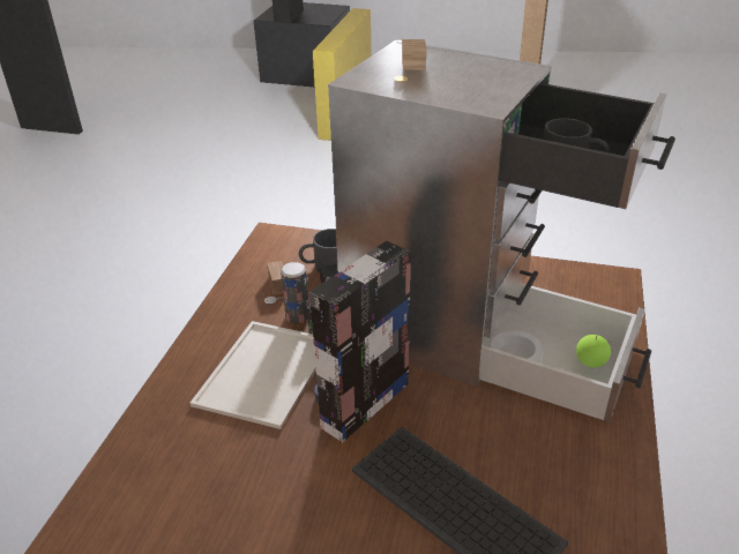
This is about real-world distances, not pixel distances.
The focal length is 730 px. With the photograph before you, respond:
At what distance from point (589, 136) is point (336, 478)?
0.72m

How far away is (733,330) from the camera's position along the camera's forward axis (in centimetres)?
248.2

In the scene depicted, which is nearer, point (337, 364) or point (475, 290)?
point (337, 364)

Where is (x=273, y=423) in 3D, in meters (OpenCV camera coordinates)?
(-0.179, 0.272, 1.368)

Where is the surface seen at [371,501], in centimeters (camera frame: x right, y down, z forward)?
(0.3, 37.9, 123.2)

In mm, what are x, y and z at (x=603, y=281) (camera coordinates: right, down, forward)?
(561, 10, 1724)

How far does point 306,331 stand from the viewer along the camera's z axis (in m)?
1.59

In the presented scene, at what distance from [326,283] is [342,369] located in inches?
6.14

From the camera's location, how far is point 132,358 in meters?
2.44

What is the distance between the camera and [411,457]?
1.29 m

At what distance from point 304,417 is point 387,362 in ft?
0.63

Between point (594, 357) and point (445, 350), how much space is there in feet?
0.97

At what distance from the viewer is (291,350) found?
1.54 m

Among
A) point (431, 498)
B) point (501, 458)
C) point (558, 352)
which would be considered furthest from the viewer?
point (558, 352)

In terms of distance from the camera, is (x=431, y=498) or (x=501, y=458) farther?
(x=501, y=458)

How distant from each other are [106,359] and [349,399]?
55.28 inches

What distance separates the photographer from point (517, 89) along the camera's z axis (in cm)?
121.2

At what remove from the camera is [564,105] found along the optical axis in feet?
4.28

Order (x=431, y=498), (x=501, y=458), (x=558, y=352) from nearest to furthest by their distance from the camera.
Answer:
(x=431, y=498), (x=501, y=458), (x=558, y=352)

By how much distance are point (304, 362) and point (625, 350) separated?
2.091ft

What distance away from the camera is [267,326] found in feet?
5.24

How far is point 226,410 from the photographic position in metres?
1.40
